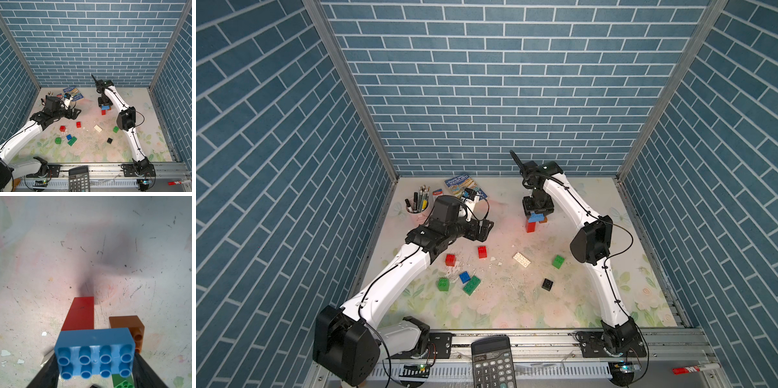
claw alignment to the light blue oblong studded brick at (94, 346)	0.0 centimeters right, 2.2 centimeters up
